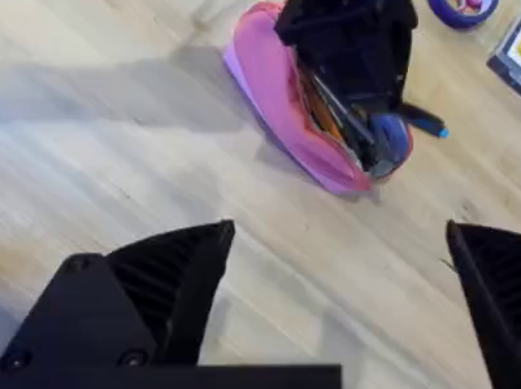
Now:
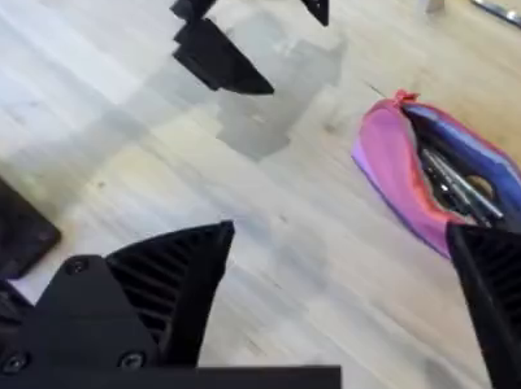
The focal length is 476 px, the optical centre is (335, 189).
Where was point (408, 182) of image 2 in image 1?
[285, 97]
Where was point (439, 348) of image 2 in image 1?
[299, 265]
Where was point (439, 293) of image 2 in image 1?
[304, 213]
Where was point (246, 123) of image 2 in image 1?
[94, 1]
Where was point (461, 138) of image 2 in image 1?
hidden
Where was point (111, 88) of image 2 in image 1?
out of view
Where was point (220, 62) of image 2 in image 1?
out of view
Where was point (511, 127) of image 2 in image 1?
hidden
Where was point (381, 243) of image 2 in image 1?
[249, 158]
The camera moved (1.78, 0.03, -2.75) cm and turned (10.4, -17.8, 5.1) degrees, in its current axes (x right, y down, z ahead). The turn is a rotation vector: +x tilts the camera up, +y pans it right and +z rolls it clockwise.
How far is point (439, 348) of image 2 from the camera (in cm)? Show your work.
Match in image 1: (299, 265)
Lens distortion: small
With the camera's turn undone = (299, 265) rotated by (-10.4, 17.8, -5.1) degrees = (463, 358)
Shift in x = 463 − 439 = 24 px
Pixels from centre = 463 − 335 = 128 px
Depth = (focal length × move right − pixels from centre × move ahead) ÷ shift = (476 × 1.78 − 128 × (-2.75)) ÷ 24 = (847.28 − (-352)) ÷ 24 = 1199.28 ÷ 24 = 50.0 cm
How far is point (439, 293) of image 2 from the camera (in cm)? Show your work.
Match in image 1: (304, 213)
Lens distortion: small
With the camera's turn undone = (304, 213) rotated by (-10.4, 17.8, -5.1) degrees = (462, 300)
Shift in x = 462 − 439 = 23 px
Pixels from centre = 462 − 335 = 127 px
Depth = (focal length × move right − pixels from centre × move ahead) ÷ shift = (476 × 1.78 − 127 × (-2.75)) ÷ 23 = (847.28 − (-349.25)) ÷ 23 = 1196.53 ÷ 23 = 52.0 cm
